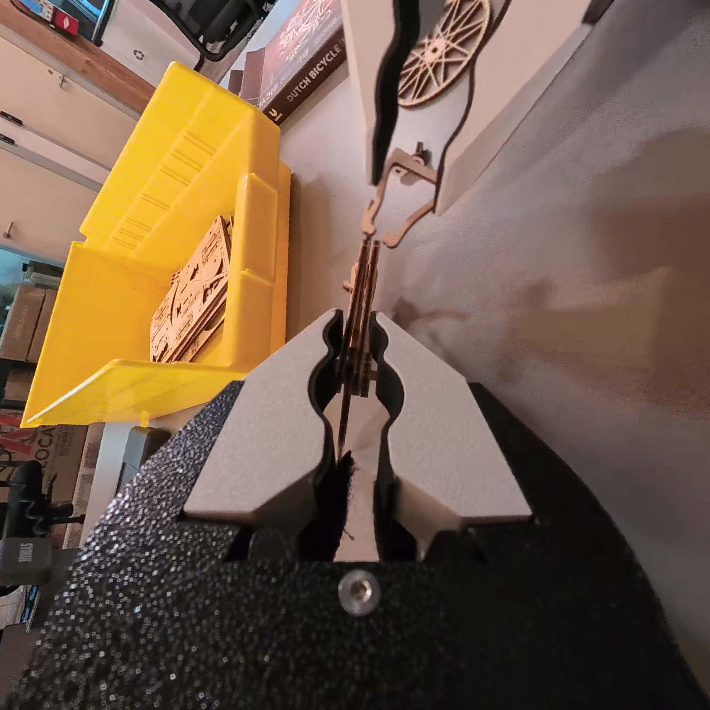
- the surface at (201, 325) or the surface at (360, 3) in front: the surface at (360, 3)
- foreground pick, the surface at (22, 374) vs the surface at (363, 305): the surface at (363, 305)
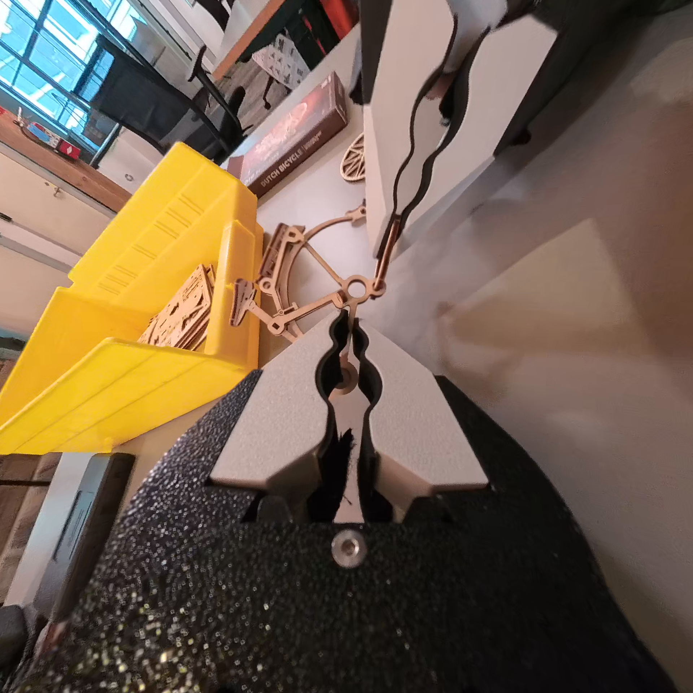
- the surface at (133, 335) or the surface at (541, 309) in front: the surface at (541, 309)
- foreground pick, the surface at (125, 136) vs the surface at (688, 20): the surface at (688, 20)
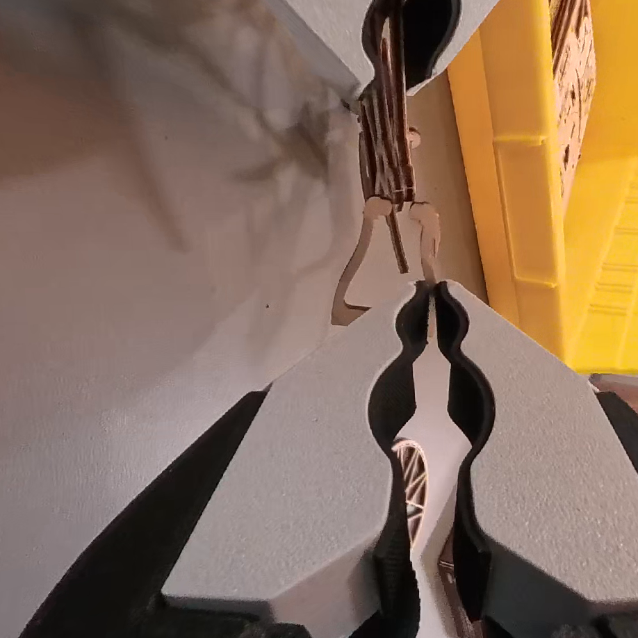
- the surface at (418, 178) or the surface at (96, 229) in front: the surface at (96, 229)
- foreground pick, the surface at (12, 548) vs the surface at (215, 454): the surface at (215, 454)
